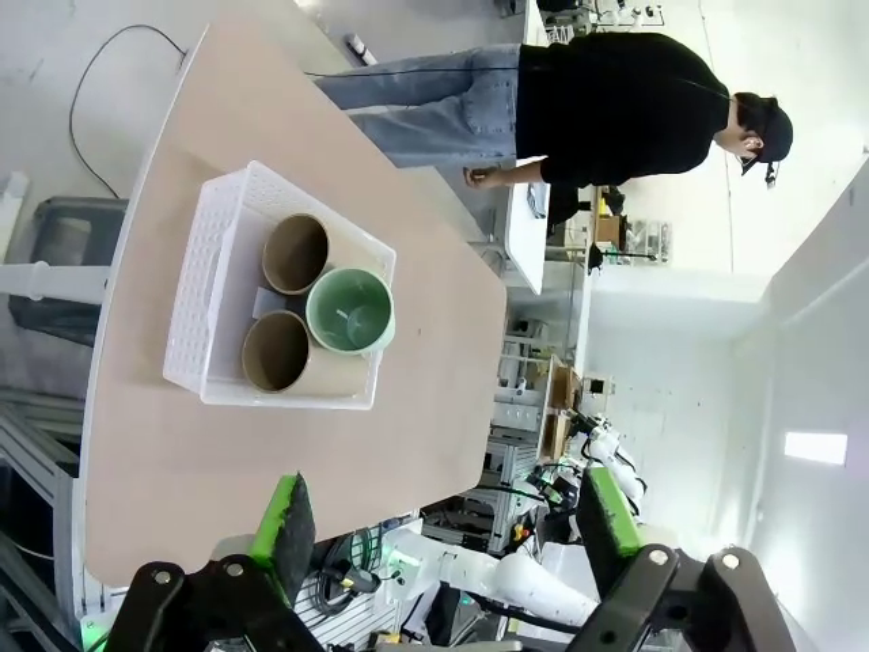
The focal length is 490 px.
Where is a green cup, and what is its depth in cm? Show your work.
Position in the image: (349, 310)
Opposite edges: (306, 311), (393, 311)
Apparent size = 393 - 306 = 87 px
Real size ~ 8.7 cm
Distance = focal length * real size / apparent size = 490 * 8.7 / 87 = 49.0 cm
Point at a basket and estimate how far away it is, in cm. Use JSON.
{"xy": [205, 273], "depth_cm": 41.0}
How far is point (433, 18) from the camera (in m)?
2.658
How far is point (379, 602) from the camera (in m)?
1.155
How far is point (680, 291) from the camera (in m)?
3.845
